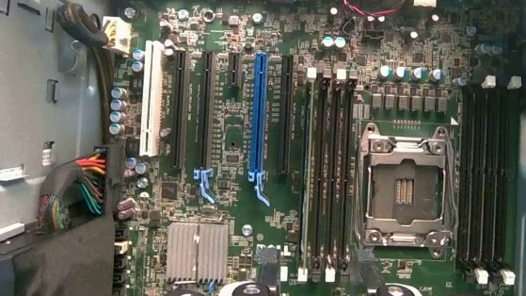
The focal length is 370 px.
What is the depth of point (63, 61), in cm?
23.8
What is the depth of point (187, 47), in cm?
29.1
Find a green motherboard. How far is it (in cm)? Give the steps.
Position in the image: (314, 122)
Endpoints: (129, 166), (515, 147)
Span in the image = √((515 - 129)² + (166 - 147)²) = 386 px
Real span ≈ 30.3 cm
Depth = focal length × real span / span in the image = 370 × 30.3 / 386 = 29.0 cm
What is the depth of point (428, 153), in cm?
28.9
